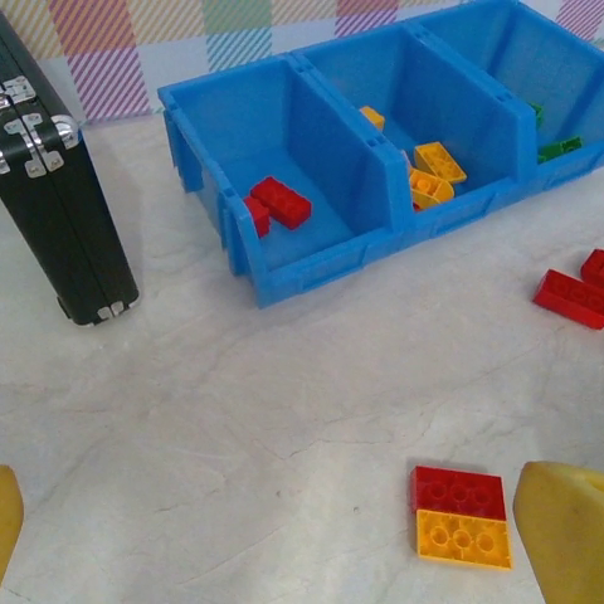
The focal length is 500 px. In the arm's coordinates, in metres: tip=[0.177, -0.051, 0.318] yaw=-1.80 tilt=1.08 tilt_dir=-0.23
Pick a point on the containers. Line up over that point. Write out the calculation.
Containers: pixel (321, 271)
Where the gripper would land: below the picture
Gap right in the picture: about 0.054 m
Gap up in the picture: about 0.263 m
Picture right, in the arm's axes = (cos(yaw), sin(yaw)) = (cos(-1.80), sin(-1.80)) = (-0.227, -0.974)
Picture up, in the arm's axes = (-sin(yaw), cos(yaw)) = (0.974, -0.227)
Move = gap right * picture right + gap up * picture up = 0.054 * (-0.227, -0.974) + 0.263 * (0.974, -0.227) = (0.244, -0.112) m
Goal = tip + move = (0.177, -0.051) + (0.244, -0.112) = (0.421, -0.163) m
Distance to move = sqrt(0.244^2 + (-0.112)^2) = 0.268 m
Lined up to begin with (within 0.02 m)? 0.268 >= 0.02, so no
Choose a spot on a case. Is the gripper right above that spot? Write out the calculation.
Case: pixel (43, 189)
Where the gripper would land: below the picture
Gap right in the picture: about -0.145 m
Gap up in the picture: about 0.225 m
Picture right, in the arm's axes = (cos(yaw), sin(yaw)) = (cos(-1.80), sin(-1.80)) = (-0.227, -0.974)
Picture up, in the arm's axes = (-sin(yaw), cos(yaw)) = (0.974, -0.227)
Move = gap right * picture right + gap up * picture up = -0.145 * (-0.227, -0.974) + 0.225 * (0.974, -0.227) = (0.252, 0.090) m
Goal = tip + move = (0.177, -0.051) + (0.252, 0.090) = (0.429, 0.039) m
Distance to move = sqrt(0.252^2 + 0.090^2) = 0.268 m
Lined up (within 0.02 m)? 0.268 >= 0.02, so no
